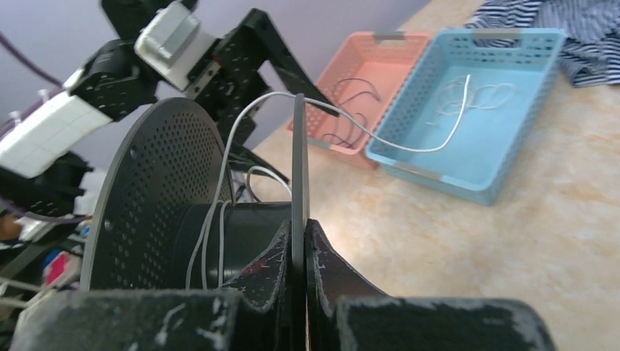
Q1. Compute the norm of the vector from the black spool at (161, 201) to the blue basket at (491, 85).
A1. Around 63.1 cm.

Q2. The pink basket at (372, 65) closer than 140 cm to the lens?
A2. Yes.

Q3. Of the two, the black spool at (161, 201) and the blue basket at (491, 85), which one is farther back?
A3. The blue basket.

